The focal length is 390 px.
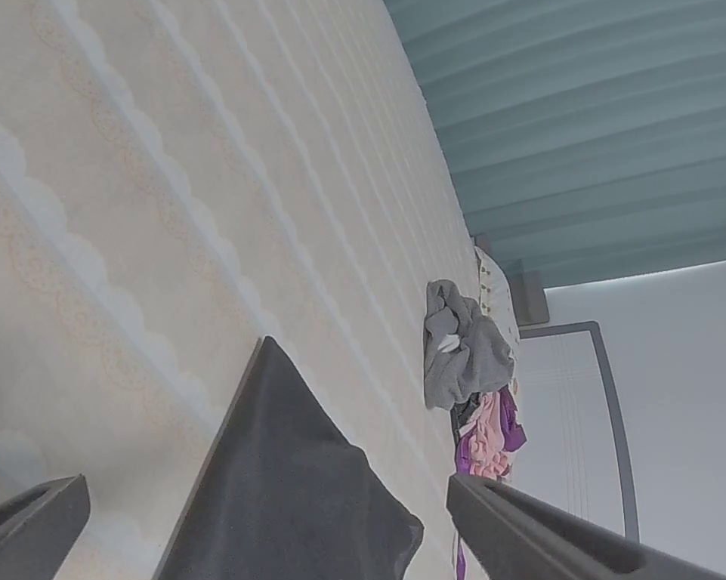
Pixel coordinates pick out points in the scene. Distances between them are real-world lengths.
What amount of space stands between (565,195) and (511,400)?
45.78 inches

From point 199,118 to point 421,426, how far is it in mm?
480

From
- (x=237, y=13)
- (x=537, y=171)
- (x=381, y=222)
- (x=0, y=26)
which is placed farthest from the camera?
(x=537, y=171)

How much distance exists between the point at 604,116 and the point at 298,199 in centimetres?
156.9

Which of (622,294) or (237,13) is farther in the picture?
(622,294)

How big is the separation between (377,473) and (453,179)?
4.913ft

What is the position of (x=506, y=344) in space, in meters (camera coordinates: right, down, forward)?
(0.242, 0.089, 0.655)

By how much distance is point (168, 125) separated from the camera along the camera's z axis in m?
0.19

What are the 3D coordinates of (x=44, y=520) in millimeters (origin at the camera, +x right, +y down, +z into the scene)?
(-68, 53, 60)

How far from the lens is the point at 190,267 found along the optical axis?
194 millimetres

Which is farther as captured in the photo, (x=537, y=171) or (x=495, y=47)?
(x=537, y=171)

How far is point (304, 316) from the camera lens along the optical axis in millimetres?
295

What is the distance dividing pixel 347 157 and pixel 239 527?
38.6 cm

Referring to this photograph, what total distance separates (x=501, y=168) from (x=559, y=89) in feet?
1.27

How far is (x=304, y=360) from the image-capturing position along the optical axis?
284 millimetres

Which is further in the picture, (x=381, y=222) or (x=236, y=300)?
(x=381, y=222)

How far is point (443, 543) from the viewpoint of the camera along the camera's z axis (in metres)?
0.62

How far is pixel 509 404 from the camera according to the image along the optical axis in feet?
2.61

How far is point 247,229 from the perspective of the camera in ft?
0.80

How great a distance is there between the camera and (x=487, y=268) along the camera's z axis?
1.49m

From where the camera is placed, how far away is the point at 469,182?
1.67 meters

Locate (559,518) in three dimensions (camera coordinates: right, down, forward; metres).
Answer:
(0.040, 0.043, 0.068)

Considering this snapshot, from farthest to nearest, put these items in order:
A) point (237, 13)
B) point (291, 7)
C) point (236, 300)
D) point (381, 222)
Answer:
point (381, 222) → point (291, 7) → point (237, 13) → point (236, 300)
